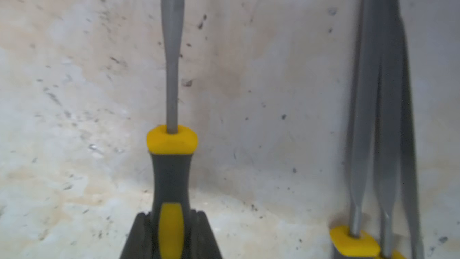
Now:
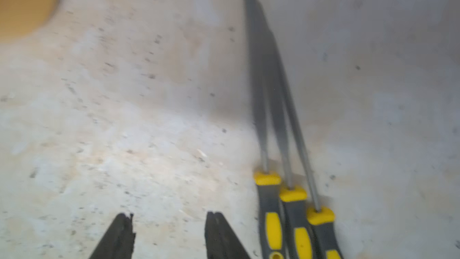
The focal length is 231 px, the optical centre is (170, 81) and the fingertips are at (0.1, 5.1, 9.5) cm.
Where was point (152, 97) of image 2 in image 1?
[185, 115]
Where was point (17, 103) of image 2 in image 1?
out of view
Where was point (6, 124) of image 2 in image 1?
out of view
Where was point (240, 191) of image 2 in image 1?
[306, 251]
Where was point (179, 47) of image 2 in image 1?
[238, 38]
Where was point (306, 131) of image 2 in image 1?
[422, 176]
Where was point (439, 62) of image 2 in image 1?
out of view
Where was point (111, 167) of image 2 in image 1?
[116, 211]
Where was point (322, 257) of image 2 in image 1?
out of view
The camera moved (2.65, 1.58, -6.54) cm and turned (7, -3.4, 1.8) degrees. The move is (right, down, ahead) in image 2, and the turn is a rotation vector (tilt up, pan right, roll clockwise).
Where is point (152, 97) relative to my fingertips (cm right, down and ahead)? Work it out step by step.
Match in image 1: (185, 115)
Lens distortion: small
Corrected for the turn = (185, 115) rotated by (-7, 3.4, -1.8) degrees = (201, 144)
Disparity in x = 201 - 152 = 49 px
Pixels from centre = 201 - 170 = 31 px
Depth = (focal length · move right - pixels from centre · move ahead) / disparity = (231 · 2.65 - 31 · (-6.54)) / 49 = (612.15 - (-202.74)) / 49 = 814.89 / 49 = 16.6 cm
Right of the camera = (x - centre x) · depth / focal length = (152 - 170) · 16.6 / 231 = -1.3 cm
Down from the camera = (y - centre y) · depth / focal length = (97 - 81) · 16.6 / 231 = 1.1 cm
Offset = (right, down, depth) - fingertips = (-1.3, 1.1, 16.6) - (0.1, 5.1, 9.5) = (-1.4, -4.0, 7.1) cm
Would closing now pinch that exact spot? no
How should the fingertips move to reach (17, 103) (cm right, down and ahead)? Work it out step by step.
Match in image 1: out of view, so can't triangulate
Depth by eye ≈ 18.1 cm
Right of the camera = (x - centre x) · depth / focal length = (17 - 170) · 18.1 / 231 = -12.0 cm
Down from the camera = (y - centre y) · depth / focal length = (103 - 81) · 18.1 / 231 = 1.7 cm
Offset = (right, down, depth) - fingertips = (-12.0, 1.7, 18.1) - (0.1, 5.1, 9.5) = (-12.1, -3.4, 8.6) cm
Would closing now pinch that exact spot? no
